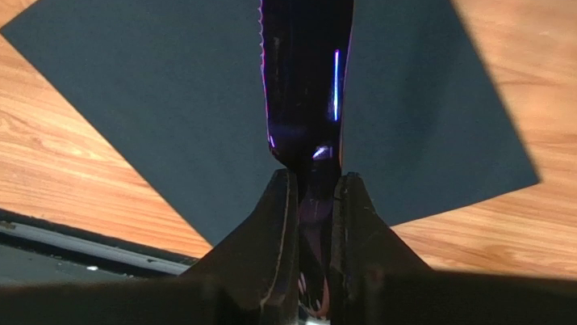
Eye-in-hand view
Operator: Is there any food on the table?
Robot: No, there isn't any food in view.
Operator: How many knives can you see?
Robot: There is one knife.
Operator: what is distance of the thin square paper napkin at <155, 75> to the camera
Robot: 26.0 centimetres.
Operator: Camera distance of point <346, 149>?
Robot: 26.7 centimetres.
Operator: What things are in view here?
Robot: A shiny dark knife, gripper fingers, a dark square sheet, a wood-grain surface and a dark strip at the lower left.
